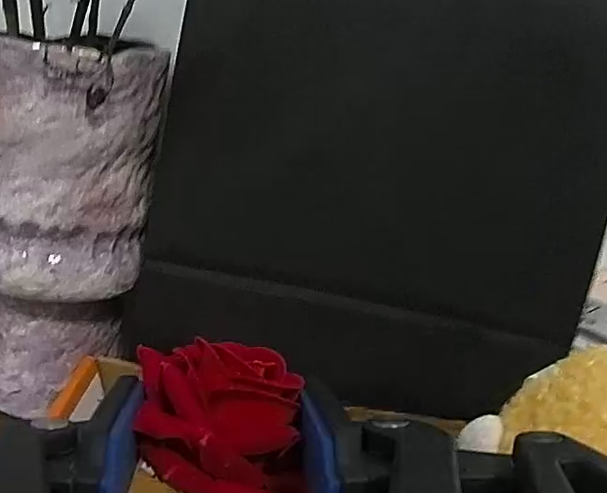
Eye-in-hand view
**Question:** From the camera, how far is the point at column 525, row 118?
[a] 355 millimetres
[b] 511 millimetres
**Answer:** a

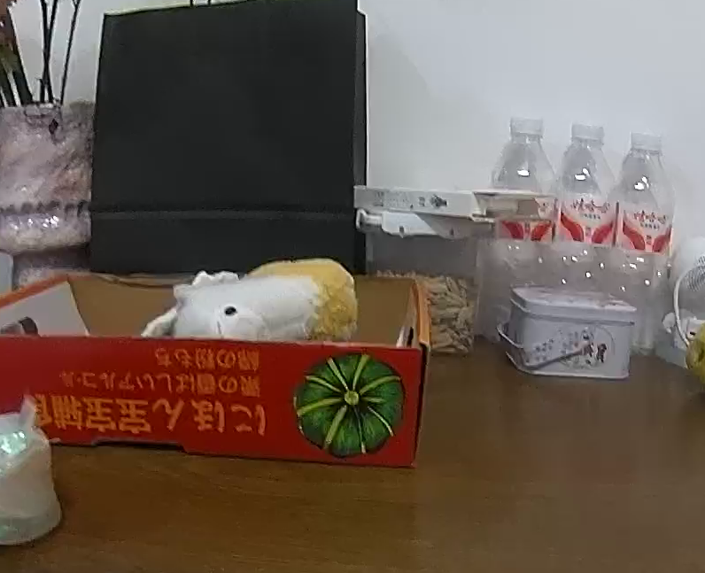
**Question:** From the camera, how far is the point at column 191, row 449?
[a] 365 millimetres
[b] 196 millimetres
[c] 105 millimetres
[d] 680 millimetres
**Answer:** a

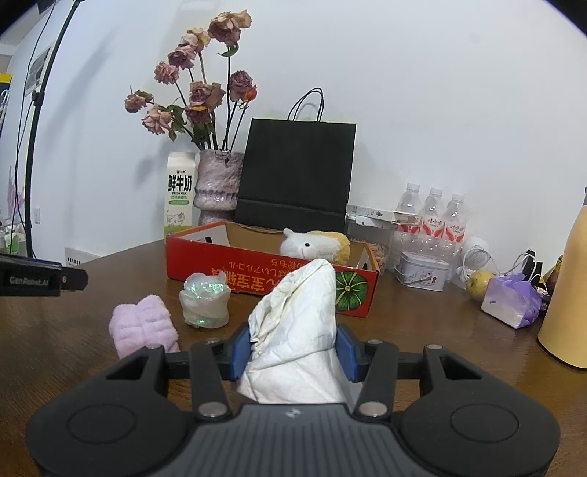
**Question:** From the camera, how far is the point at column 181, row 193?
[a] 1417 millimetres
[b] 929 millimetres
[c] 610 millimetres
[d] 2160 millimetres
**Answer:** c

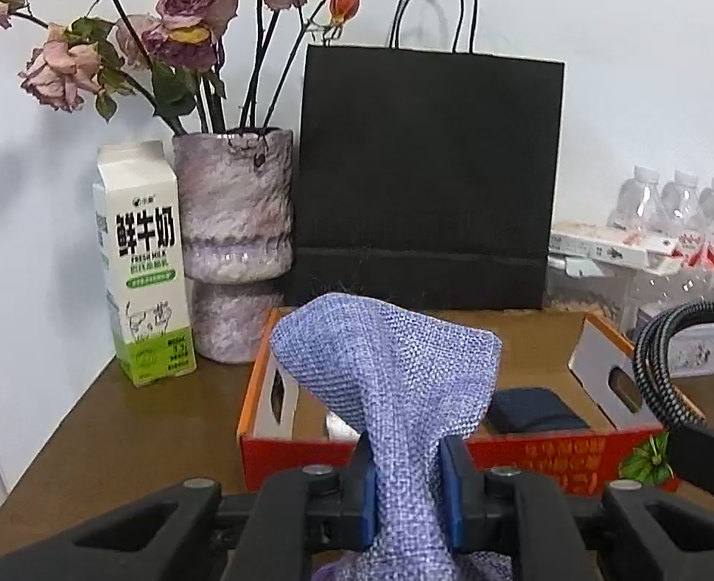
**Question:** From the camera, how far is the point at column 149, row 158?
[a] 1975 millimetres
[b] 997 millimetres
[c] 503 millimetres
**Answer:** c

